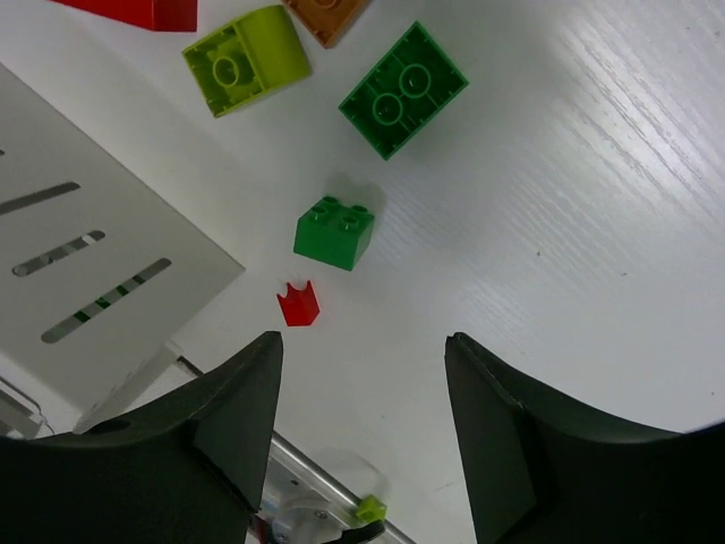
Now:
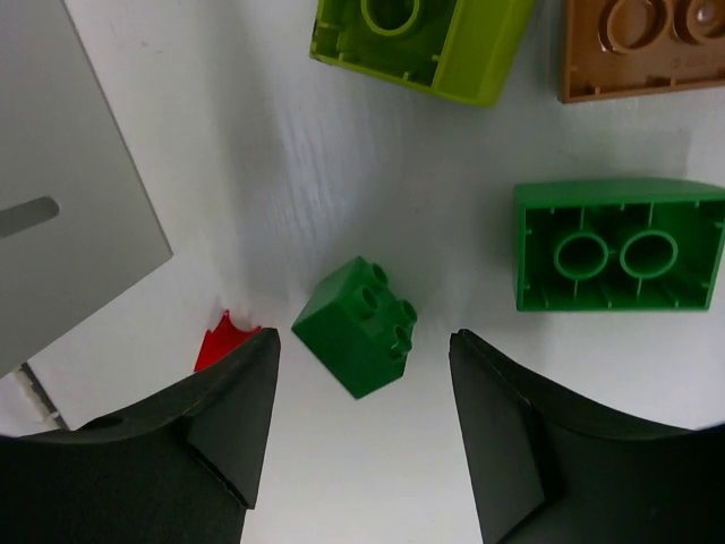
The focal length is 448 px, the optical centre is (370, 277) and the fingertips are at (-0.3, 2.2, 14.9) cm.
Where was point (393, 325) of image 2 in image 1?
[341, 218]
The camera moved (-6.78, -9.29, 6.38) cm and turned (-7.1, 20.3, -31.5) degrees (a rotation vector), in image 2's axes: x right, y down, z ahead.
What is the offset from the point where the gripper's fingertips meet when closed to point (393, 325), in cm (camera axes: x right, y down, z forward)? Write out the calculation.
Same point in image 1: (341, 218)
Lens distortion: small
Corrected for the turn = (341, 218) rotated by (7.1, -20.3, 31.5) degrees = (233, 103)
Disparity in y = 103 - 325 = -222 px
Pixels from centre = 103 - 277 = -174 px
Depth = (focal length * move down - pixels from centre * move ahead) / disparity = (448 * (-9.29) - (-174) * 6.38) / (-222) = (-4161.92 - (-1110.12)) / (-222) = -3051.8 / (-222) = 13.7 cm
Right of the camera = (x - centre x) * depth / focal length = (393 - 370) * 13.7 / 448 = 0.7 cm
Down from the camera = (y - centre y) * depth / focal length = (325 - 277) * 13.7 / 448 = 1.5 cm
From the fingertips = (right, down, depth) - fingertips = (0.7, 1.5, 13.7) - (-0.3, 2.2, 14.9) = (1.0, -0.7, -1.2) cm
If I closed now, would that point be between the fingertips? maybe
